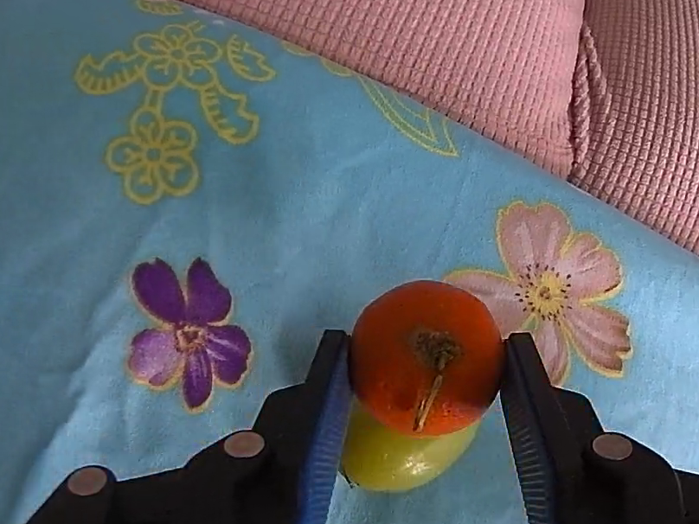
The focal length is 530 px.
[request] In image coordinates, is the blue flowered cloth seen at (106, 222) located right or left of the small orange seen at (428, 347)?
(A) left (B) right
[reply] A
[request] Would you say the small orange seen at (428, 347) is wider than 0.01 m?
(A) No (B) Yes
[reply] B
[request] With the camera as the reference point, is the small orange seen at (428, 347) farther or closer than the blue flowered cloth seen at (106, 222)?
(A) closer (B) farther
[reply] A
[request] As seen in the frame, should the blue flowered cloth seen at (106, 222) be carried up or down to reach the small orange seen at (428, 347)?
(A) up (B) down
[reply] B
